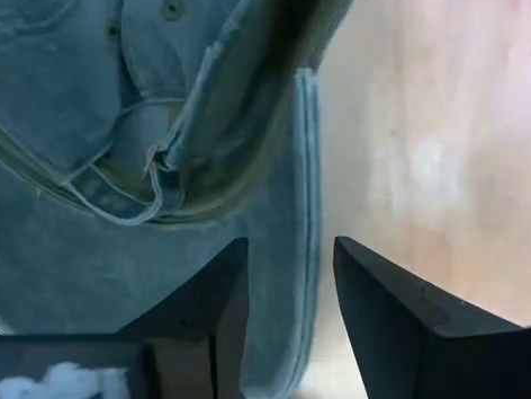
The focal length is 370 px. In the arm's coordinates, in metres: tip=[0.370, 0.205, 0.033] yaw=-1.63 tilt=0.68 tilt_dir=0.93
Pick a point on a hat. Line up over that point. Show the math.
Hat: at (126, 113)
Spot straight below the gripper: (309, 254)
Error right in the picture ≈ -0.103 m
Error up in the picture ≈ 0.058 m
Picture right, in the arm's axes = (cos(yaw), sin(yaw)) = (cos(-1.63), sin(-1.63)) = (-0.059, -0.998)
Picture up, in the arm's axes = (-sin(yaw), cos(yaw)) = (0.998, -0.059)
Move = error right * picture right + error up * picture up = -0.103 * (-0.059, -0.998) + 0.058 * (0.998, -0.059) = (0.064, 0.099) m
Goal = tip + move = (0.370, 0.205) + (0.064, 0.099) = (0.434, 0.304) m
Distance to move = sqrt(0.064^2 + 0.099^2) = 0.118 m
Lined up before the move (within 0.02 m)? 0.118 >= 0.02, so no
